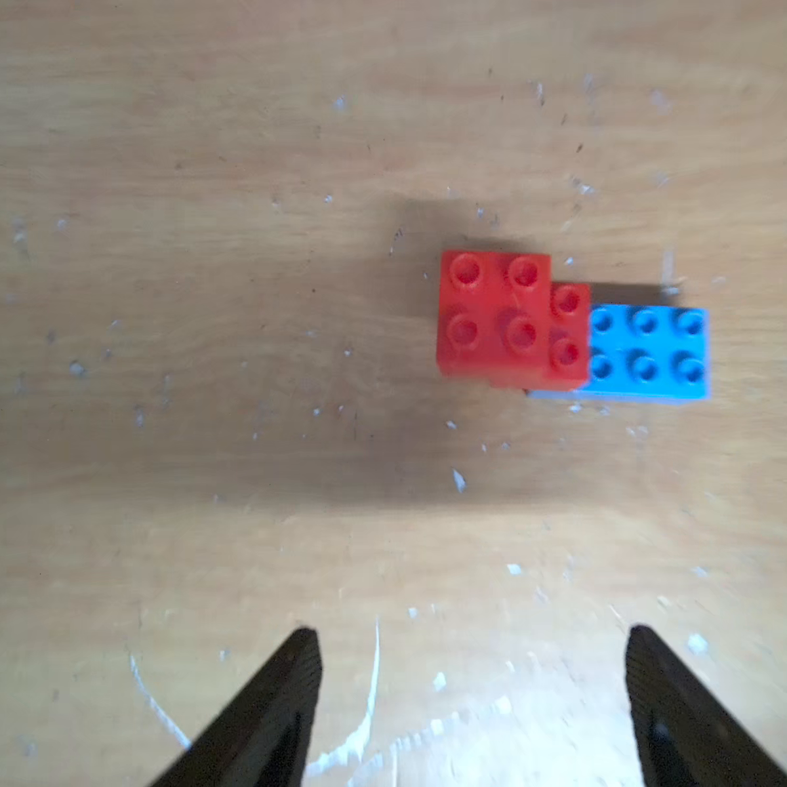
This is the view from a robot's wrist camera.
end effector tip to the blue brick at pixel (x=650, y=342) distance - 4.7 in
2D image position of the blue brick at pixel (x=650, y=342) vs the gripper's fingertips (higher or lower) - higher
